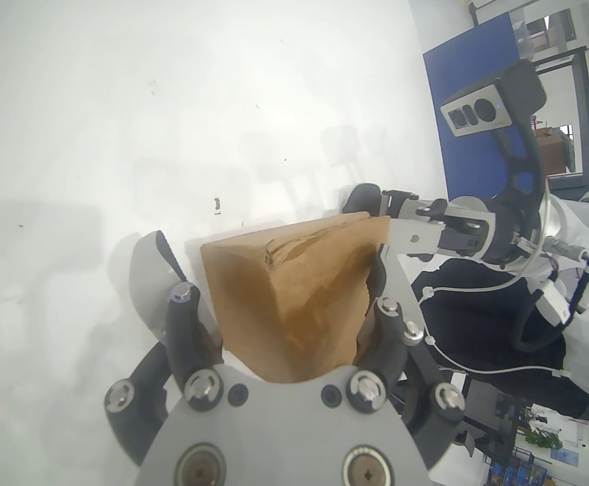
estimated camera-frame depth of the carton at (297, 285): 9.3 cm.
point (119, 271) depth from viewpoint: 12.1 cm.
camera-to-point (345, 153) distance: 25.0 cm.
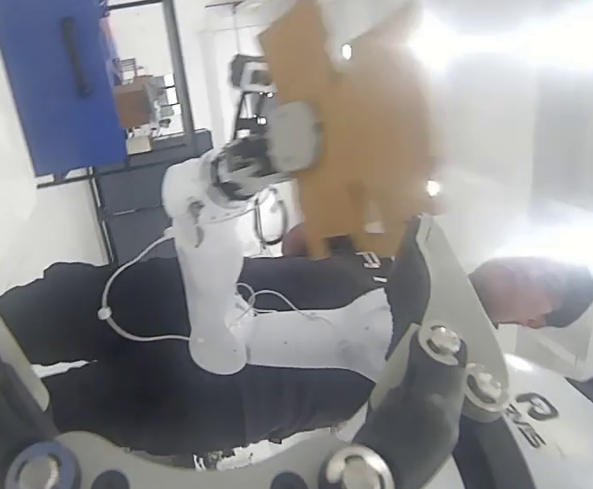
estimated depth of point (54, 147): 68.0 cm.
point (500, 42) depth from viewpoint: 495.7 cm.
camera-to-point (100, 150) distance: 73.3 cm.
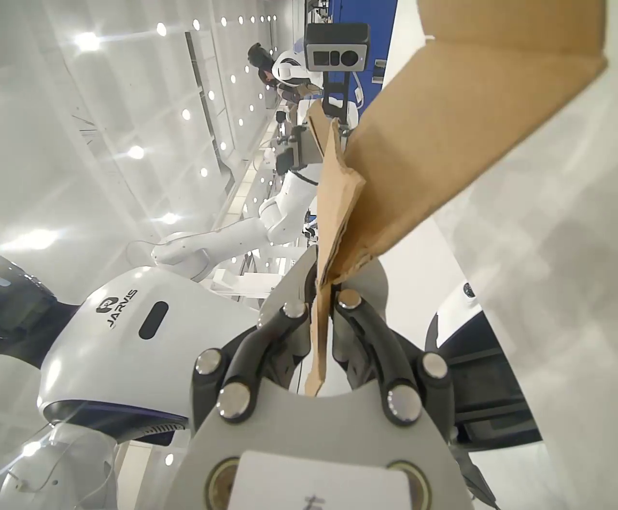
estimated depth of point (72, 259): 279.4 cm.
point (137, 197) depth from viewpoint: 361.1 cm.
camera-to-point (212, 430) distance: 5.4 cm.
